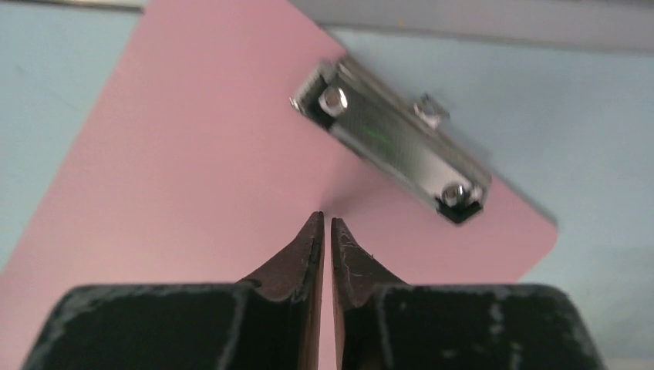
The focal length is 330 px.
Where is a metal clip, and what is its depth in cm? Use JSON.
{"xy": [382, 126], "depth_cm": 13.8}
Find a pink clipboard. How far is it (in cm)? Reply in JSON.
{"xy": [200, 169], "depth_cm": 14.0}
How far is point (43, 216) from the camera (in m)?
0.139
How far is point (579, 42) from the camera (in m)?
0.157
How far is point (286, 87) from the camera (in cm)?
13.3
